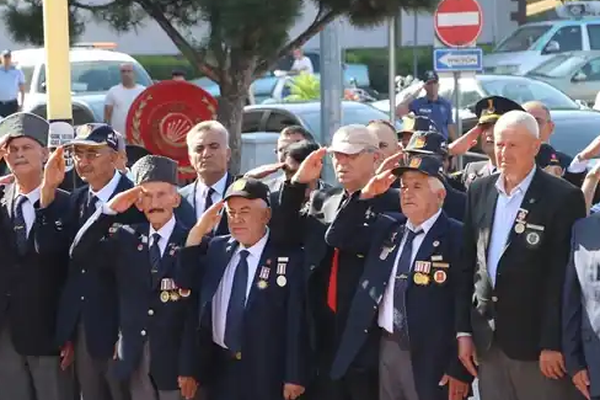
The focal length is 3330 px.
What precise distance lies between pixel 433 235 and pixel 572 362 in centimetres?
119

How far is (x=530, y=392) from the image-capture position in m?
15.0

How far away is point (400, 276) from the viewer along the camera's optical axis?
15472 millimetres

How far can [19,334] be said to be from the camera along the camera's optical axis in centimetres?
1687

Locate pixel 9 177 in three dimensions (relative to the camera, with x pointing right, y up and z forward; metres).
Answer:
(-1.51, 0.11, 17.28)

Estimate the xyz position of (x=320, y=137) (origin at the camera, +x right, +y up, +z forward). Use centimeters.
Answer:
(24, 73, 3882)

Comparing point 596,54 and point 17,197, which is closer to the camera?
point 17,197

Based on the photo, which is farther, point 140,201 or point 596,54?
point 596,54

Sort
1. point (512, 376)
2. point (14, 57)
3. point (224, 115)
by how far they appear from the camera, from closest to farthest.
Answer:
point (512, 376)
point (224, 115)
point (14, 57)

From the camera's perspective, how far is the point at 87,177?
17101 mm

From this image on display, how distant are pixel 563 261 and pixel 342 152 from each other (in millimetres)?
1433

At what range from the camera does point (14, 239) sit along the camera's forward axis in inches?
669

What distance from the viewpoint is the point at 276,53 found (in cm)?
2646

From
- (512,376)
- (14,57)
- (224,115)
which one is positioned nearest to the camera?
(512,376)

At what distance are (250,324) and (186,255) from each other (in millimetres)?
548

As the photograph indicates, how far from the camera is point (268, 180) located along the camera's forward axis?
58.4 ft

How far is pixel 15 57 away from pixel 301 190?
41141 millimetres

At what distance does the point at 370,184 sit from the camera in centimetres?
1564

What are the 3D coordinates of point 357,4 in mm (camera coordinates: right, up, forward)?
(468, 1599, 27215)

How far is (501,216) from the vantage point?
15.1 meters

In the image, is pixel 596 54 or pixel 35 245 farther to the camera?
pixel 596 54

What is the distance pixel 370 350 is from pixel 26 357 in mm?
2227

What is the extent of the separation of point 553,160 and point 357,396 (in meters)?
3.10
